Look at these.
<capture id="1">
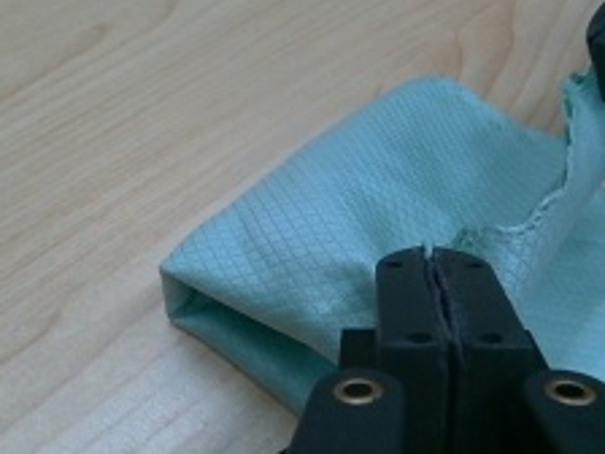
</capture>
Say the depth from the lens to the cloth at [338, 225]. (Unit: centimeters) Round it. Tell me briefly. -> 12 centimeters from the camera.
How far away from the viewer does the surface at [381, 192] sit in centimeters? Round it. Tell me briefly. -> Approximately 13 centimeters.
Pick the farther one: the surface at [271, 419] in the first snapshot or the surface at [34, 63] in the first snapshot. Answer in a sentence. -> That would be the surface at [34, 63] in the first snapshot.
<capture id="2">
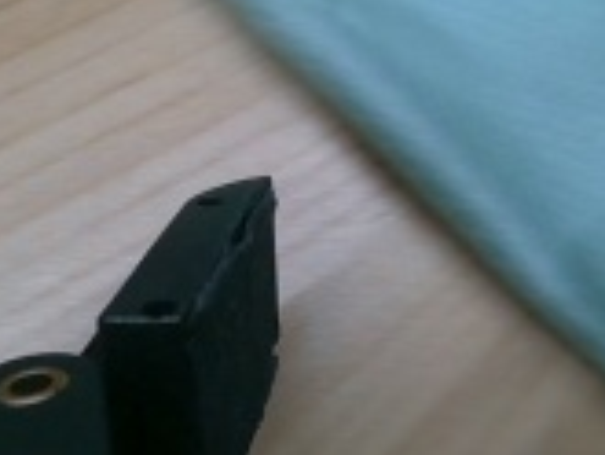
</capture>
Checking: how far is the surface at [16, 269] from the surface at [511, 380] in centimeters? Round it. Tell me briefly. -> roughly 7 centimeters
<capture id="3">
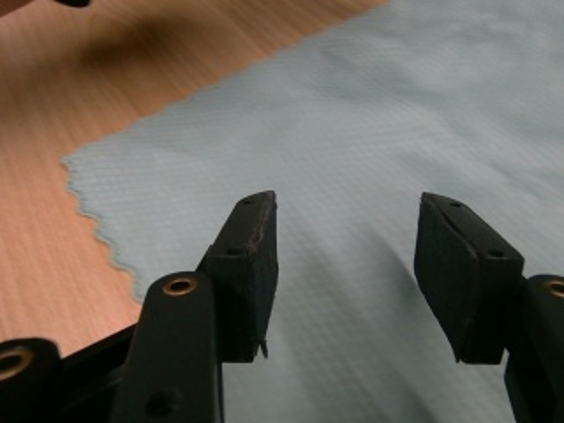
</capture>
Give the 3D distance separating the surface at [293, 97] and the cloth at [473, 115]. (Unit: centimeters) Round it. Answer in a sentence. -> My estimate is 7 centimeters.
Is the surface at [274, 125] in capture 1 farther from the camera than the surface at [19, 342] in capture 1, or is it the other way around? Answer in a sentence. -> The surface at [274, 125] in capture 1 is the more distant one.
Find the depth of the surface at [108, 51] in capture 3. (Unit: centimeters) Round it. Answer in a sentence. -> Its depth is about 20 centimeters.
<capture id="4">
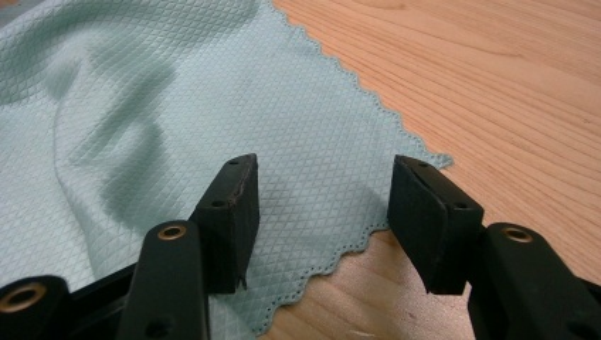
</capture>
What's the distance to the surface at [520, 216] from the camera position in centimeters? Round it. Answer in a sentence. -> The surface at [520, 216] sits about 11 centimeters away.
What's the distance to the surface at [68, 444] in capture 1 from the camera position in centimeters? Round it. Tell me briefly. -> About 14 centimeters from the camera.
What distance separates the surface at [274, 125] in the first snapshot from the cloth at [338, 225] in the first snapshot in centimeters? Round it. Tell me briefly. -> Somewhere around 10 centimeters.
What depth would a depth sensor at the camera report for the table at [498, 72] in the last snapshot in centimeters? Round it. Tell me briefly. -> Roughly 15 centimeters from the viewpoint.
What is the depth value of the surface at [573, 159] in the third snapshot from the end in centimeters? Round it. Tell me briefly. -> Close to 12 centimeters.
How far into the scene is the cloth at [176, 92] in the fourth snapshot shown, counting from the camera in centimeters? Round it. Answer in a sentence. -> The depth is 14 centimeters.
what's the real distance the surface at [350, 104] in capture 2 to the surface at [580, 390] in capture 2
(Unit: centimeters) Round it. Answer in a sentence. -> I get 6 centimeters.
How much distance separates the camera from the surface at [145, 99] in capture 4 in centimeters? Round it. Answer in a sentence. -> The surface at [145, 99] in capture 4 sits about 13 centimeters away.
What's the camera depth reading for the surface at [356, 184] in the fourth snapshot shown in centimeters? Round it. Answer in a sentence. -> It's about 10 centimeters away.
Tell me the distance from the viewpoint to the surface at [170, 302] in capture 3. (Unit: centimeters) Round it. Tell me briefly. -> Looks like 6 centimeters.
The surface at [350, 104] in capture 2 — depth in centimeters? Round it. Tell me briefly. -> 13 centimeters from the camera.
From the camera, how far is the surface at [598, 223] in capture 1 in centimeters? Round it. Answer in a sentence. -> It's about 18 centimeters away.
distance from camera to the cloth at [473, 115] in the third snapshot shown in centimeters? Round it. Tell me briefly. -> Roughly 14 centimeters.
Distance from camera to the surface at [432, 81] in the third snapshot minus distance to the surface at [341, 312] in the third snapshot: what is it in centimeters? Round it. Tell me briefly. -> About 5 centimeters.
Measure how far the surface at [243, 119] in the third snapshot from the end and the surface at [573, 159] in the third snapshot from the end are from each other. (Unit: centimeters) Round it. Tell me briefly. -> Somewhere around 5 centimeters.
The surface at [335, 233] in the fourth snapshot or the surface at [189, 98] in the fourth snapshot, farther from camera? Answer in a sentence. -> The surface at [189, 98] in the fourth snapshot is the more distant one.
